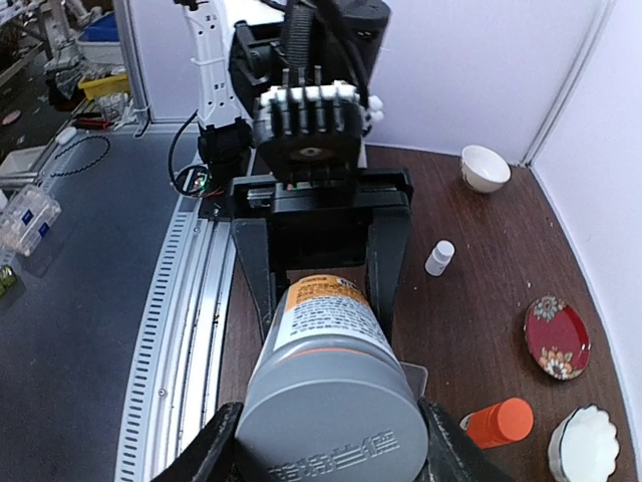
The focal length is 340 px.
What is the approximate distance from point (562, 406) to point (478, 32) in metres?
0.72

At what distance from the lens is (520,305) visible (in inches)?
20.67

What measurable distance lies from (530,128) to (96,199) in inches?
40.90

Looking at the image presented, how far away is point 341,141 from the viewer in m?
0.11

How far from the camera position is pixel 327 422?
72mm

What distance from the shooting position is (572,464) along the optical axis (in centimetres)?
34.2

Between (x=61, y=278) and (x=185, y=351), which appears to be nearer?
(x=185, y=351)

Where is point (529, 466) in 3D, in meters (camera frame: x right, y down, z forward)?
(0.295, 0.332, 0.355)

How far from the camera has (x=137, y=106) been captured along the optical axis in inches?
26.81

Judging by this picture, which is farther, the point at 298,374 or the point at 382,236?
the point at 382,236

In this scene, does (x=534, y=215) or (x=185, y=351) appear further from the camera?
(x=534, y=215)

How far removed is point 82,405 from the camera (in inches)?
13.64

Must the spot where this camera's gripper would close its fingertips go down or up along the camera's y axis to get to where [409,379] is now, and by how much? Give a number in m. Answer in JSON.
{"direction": "down", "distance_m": 0.140}

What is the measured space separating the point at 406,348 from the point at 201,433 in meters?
0.43

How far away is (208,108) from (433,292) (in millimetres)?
456

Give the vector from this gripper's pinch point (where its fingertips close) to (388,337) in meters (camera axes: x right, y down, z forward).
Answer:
(0.028, -0.007, 0.062)

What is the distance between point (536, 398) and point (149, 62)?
973 mm

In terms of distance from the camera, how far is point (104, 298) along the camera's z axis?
1.476 feet

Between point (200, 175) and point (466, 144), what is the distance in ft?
2.14

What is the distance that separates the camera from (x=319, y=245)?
0.605 ft

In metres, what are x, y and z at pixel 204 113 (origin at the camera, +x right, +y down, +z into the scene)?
(-0.186, -0.189, 0.475)

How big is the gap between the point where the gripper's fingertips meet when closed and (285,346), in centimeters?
2.7

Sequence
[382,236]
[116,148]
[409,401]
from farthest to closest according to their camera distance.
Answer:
[116,148] > [382,236] > [409,401]

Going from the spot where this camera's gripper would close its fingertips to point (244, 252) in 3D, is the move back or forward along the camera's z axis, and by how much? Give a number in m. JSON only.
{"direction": "forward", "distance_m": 0.070}

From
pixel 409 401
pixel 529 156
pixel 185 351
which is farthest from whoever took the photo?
pixel 529 156

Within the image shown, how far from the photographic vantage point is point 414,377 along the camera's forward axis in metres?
0.43

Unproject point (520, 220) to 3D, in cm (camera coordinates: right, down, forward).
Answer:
(42.2, -3.8, 65.7)
